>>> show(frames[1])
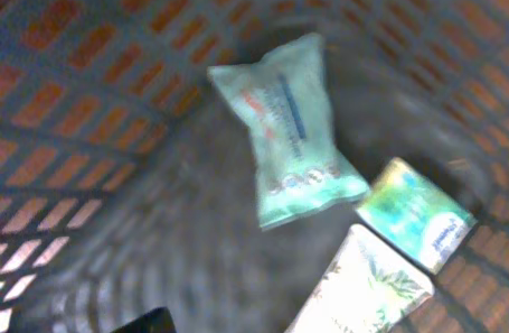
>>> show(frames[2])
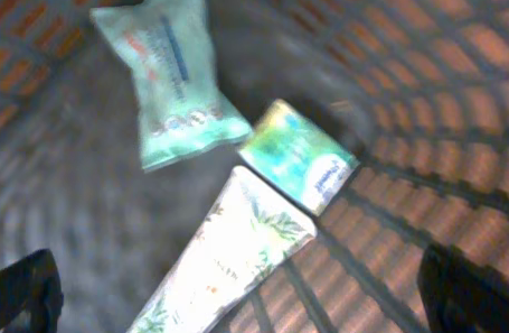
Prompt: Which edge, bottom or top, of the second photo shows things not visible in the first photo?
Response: bottom

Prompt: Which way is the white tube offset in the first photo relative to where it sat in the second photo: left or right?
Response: right

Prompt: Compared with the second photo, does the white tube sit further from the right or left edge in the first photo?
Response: left

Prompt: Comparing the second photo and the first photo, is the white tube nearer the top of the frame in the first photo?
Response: no

